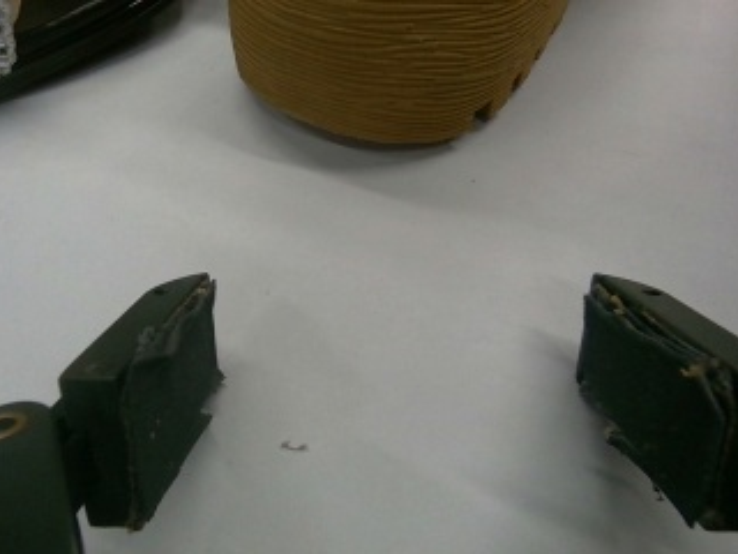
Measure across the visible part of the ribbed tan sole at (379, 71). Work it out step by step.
Actual span ≈ 8.3 cm
Endpoints: (241, 71), (529, 71)
Span in pixels = 529 − 241 = 288 px
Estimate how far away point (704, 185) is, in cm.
13.4
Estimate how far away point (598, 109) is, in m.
0.152
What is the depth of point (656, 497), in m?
0.089
